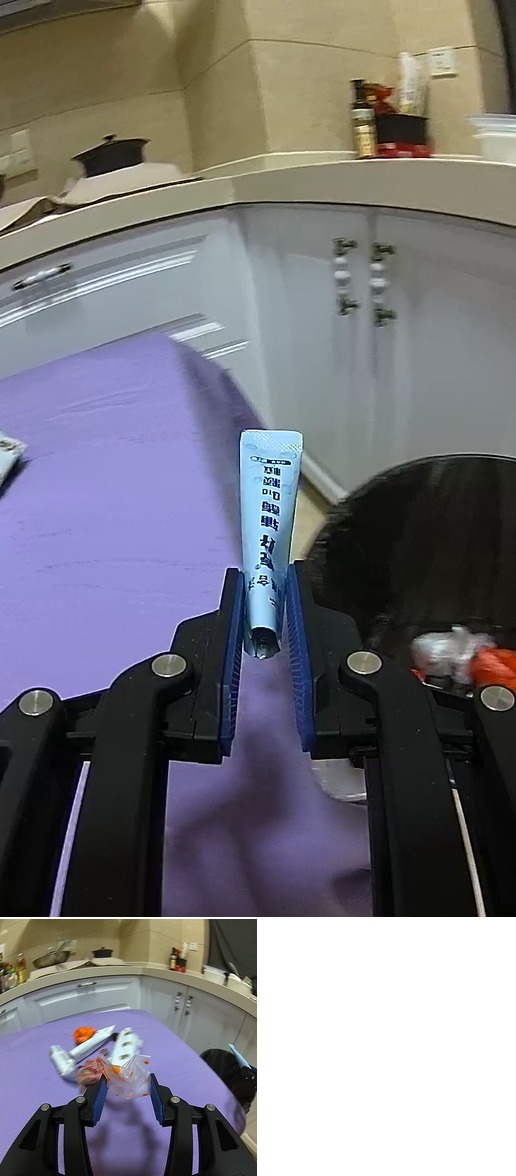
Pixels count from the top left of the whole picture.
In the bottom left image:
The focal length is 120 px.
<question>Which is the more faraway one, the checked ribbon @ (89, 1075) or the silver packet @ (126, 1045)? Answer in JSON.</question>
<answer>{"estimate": "silver packet"}</answer>
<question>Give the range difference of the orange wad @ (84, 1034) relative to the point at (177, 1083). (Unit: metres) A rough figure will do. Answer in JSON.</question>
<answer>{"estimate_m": 0.07}</answer>
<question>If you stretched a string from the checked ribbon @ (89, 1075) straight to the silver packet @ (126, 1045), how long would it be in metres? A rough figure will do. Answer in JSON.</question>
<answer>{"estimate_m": 0.09}</answer>
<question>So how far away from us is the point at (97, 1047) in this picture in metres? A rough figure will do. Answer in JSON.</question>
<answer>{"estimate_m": 0.27}</answer>
